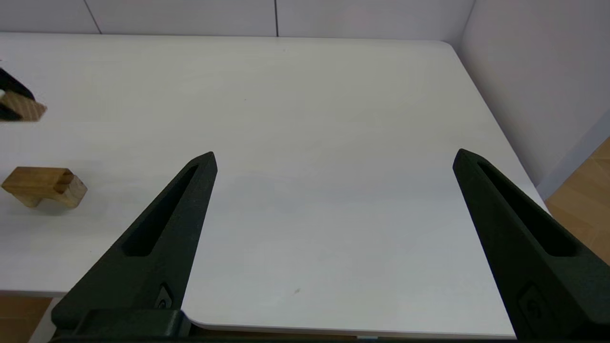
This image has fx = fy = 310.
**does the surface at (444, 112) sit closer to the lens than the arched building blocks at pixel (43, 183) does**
no

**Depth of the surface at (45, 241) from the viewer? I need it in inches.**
13.9 in

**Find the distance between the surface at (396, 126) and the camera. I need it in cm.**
50.2 cm

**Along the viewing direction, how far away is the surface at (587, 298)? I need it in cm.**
6.5 cm

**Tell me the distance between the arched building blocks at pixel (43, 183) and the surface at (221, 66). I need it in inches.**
15.0 in

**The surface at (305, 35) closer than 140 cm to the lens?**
yes

